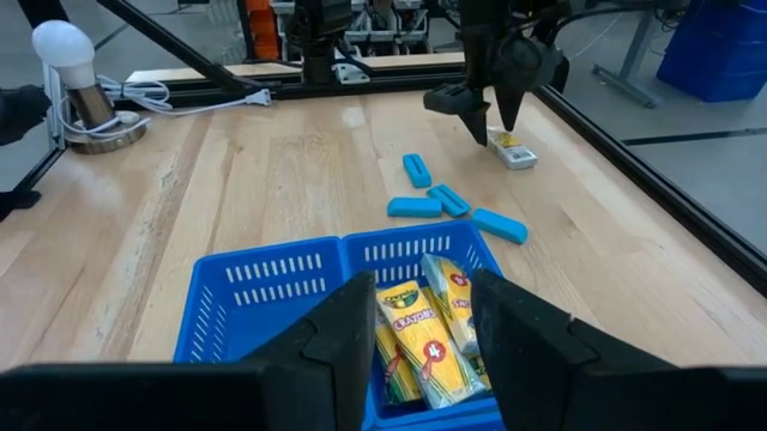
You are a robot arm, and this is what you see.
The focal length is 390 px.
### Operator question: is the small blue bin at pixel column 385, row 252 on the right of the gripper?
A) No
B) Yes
A)

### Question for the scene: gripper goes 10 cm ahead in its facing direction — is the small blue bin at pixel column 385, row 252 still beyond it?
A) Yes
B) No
A)

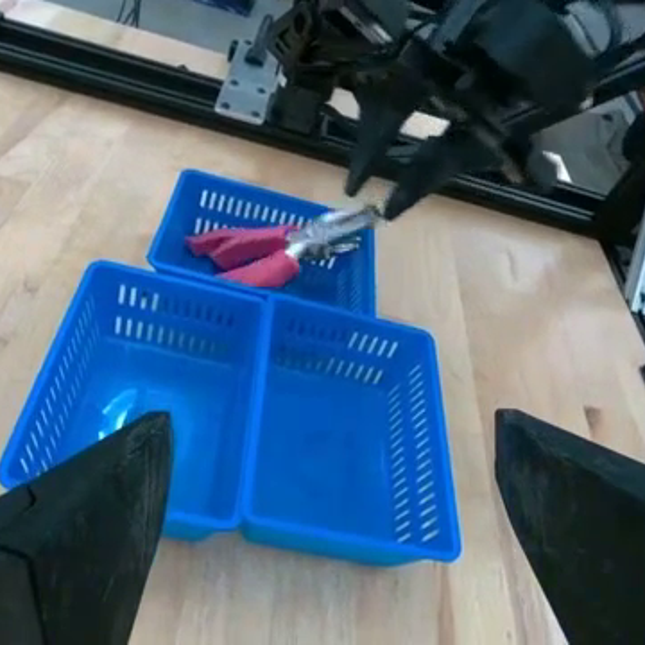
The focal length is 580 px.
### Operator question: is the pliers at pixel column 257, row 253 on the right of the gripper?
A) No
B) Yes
A)

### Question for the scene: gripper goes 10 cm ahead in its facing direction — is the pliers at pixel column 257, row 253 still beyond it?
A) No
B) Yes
B)

